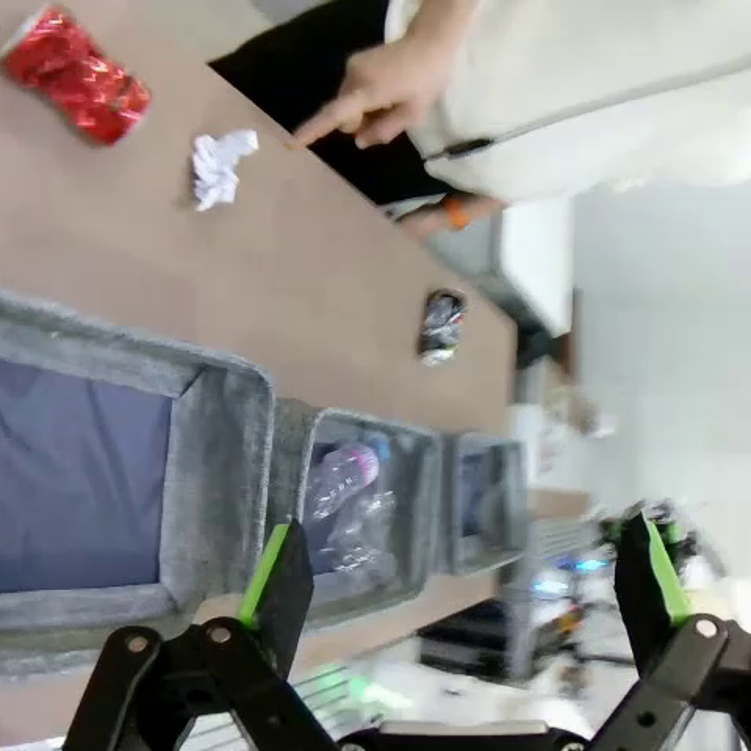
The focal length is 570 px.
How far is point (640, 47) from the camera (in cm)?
51.8
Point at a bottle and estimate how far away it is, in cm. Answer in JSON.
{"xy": [349, 468], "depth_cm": 60.5}
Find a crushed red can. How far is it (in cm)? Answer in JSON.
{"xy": [53, 55], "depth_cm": 27.3}
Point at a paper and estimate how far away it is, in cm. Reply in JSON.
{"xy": [216, 157], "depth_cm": 45.5}
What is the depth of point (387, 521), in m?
0.718
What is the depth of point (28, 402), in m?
0.327
